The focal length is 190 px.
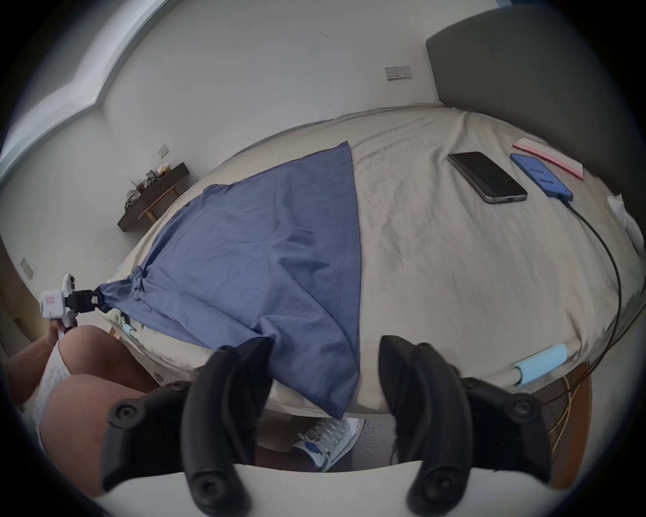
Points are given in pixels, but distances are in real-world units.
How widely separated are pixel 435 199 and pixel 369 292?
149 mm

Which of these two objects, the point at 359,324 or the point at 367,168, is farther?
the point at 367,168

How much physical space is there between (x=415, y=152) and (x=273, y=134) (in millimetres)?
1335

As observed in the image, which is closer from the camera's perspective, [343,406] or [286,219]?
[343,406]

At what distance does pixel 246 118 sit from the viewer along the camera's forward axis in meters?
1.16

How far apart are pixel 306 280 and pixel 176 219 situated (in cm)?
59.4

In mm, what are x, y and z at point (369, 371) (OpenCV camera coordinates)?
(31, 73, 109)

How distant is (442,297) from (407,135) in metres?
0.47

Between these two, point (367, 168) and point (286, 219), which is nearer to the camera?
point (286, 219)

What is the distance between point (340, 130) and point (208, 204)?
1.858 feet

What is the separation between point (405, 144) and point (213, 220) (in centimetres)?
46.7

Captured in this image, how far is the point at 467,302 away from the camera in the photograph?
113mm

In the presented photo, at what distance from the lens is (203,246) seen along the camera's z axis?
30.8 cm

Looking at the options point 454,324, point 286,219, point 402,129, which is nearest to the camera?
point 454,324

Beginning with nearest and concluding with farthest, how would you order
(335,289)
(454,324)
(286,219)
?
(454,324) → (335,289) → (286,219)

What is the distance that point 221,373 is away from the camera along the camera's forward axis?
61mm

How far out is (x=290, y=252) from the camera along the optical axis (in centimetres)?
19.8

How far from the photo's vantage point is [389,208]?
215 millimetres

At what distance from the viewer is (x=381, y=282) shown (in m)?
0.15

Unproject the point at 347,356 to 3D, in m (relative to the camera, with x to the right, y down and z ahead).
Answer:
(0.016, 0.063, 0.113)

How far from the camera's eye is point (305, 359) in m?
0.11

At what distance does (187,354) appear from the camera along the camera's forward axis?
14.9 centimetres

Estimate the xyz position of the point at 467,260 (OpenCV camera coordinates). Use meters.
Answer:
(0.125, 0.002, 0.135)
